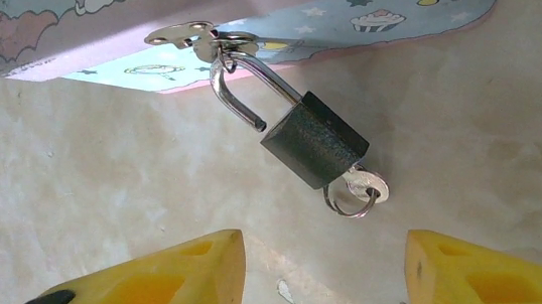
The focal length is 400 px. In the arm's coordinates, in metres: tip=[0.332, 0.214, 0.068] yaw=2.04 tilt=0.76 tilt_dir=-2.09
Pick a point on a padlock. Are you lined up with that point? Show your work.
Padlock: pixel (314, 142)
Going straight down, the gripper lands at: (397, 220)
Gap right in the image ≈ -0.016 m
Gap up in the image ≈ 0.027 m
Image right, in the arm's axes = (cos(yaw), sin(yaw)) = (cos(2.04), sin(2.04)) = (-0.452, 0.892)
Image up, in the arm's axes = (-sin(yaw), cos(yaw)) = (-0.892, -0.452)
Move = gap right × image right + gap up × image up = -0.016 × (-0.452, 0.892) + 0.027 × (-0.892, -0.452) = (-0.017, -0.026) m
New position = tip + move = (0.332, 0.214) + (-0.017, -0.026) = (0.315, 0.188) m
Distance to move = √((-0.017)² + (-0.026)²) = 0.031 m
Lined up (within 0.02 m)? 0.031 ≥ 0.02, so no
